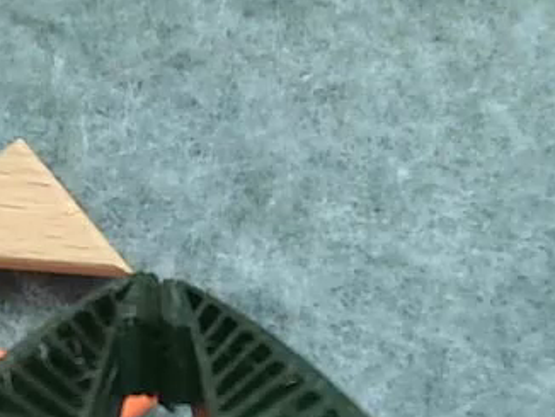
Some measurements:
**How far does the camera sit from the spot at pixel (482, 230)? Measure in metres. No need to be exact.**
Approx. 0.16 meters.

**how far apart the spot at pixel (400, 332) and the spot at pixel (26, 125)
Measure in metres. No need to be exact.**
Approx. 0.08 meters.

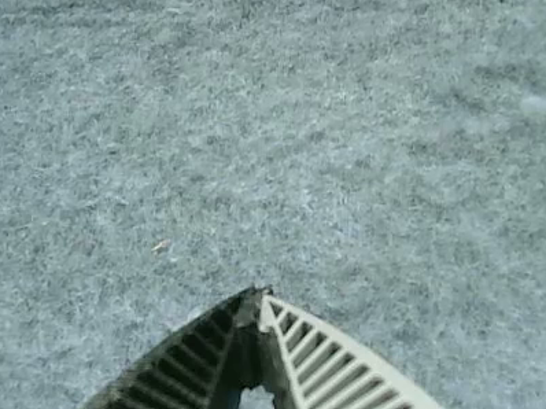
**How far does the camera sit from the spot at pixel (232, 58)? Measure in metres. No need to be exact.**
Approx. 0.18 meters.

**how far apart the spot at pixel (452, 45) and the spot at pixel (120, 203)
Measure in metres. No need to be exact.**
Approx. 0.10 meters.

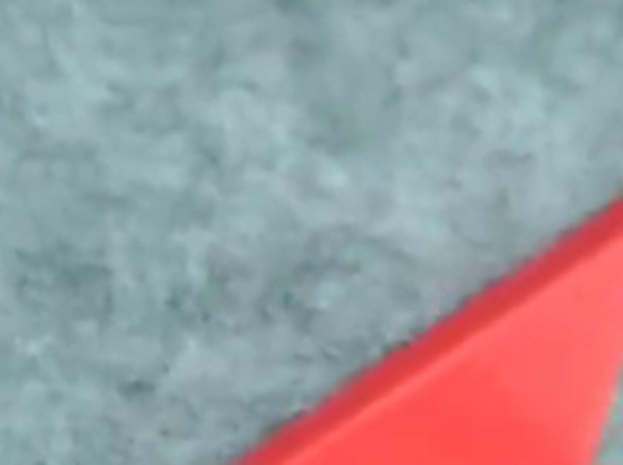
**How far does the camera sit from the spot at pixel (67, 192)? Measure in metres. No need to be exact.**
Approx. 0.11 meters.

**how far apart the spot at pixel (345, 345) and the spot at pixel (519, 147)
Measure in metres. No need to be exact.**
Approx. 0.03 meters.

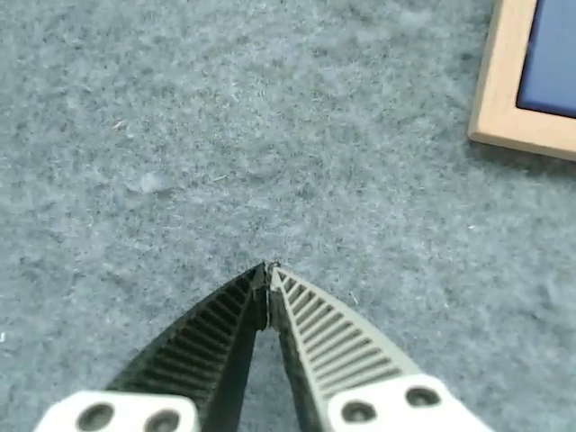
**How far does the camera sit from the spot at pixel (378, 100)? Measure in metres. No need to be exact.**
Approx. 0.13 meters.

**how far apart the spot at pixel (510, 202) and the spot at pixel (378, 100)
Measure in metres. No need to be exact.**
Approx. 0.05 meters.

